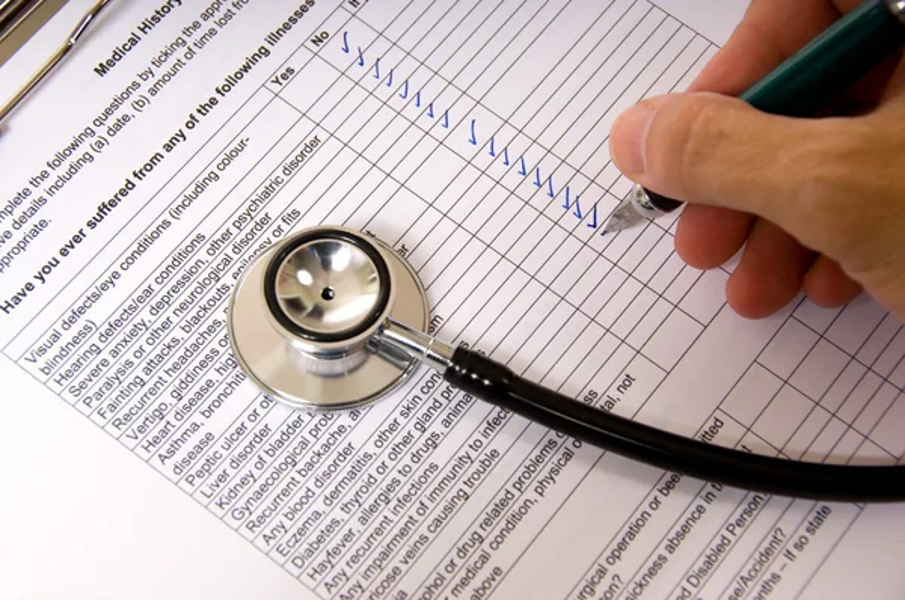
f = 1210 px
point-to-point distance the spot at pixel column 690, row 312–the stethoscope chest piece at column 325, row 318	8.9 centimeters
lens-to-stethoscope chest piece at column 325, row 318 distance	26.4 centimeters
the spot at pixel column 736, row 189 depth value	24.9 centimeters
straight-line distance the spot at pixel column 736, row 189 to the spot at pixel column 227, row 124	12.6 centimeters
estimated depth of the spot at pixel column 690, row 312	29.0 centimeters
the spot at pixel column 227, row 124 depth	29.7 centimeters
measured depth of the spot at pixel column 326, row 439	27.3 centimeters
